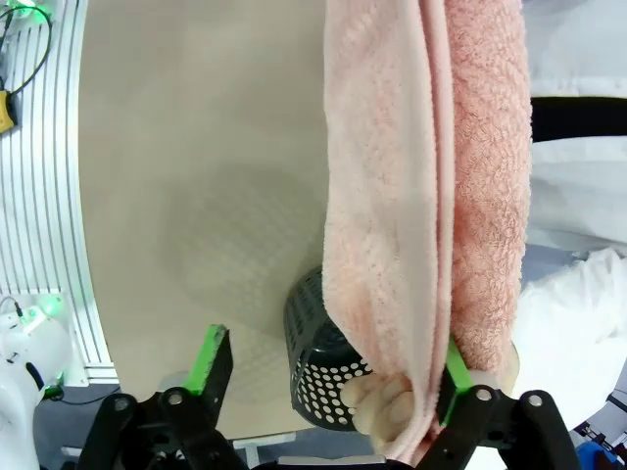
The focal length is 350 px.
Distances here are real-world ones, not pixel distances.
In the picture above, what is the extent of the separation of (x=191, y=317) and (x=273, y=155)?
305mm

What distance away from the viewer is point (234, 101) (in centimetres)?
50.9

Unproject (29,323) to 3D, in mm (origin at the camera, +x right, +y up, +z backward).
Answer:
(-606, -176, -560)

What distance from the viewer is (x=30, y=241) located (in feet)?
1.907

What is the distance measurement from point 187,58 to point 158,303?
0.401 metres

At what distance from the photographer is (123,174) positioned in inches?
19.31

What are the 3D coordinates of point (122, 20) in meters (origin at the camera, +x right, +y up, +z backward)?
(-0.310, 0.355, -0.429)

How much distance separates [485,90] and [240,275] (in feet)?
1.646

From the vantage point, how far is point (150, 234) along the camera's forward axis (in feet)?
1.713

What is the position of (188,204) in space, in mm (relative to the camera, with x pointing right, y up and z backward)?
(-199, 57, -528)

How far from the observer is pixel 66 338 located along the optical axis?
0.623 meters

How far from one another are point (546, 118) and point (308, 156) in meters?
0.362

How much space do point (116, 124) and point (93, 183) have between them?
3.92 inches

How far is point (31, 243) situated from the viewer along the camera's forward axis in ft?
1.913

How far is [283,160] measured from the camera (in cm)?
54.9

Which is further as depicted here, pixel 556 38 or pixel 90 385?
pixel 90 385

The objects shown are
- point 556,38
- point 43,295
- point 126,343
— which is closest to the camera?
point 556,38

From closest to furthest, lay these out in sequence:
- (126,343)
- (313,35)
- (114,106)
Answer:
(114,106) → (313,35) → (126,343)

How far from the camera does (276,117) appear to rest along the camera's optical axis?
1.743 feet

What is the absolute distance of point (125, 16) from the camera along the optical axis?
42.8cm

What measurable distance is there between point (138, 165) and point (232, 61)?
219 mm

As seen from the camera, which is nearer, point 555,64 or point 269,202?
point 555,64

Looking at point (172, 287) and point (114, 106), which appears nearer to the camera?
point (114, 106)
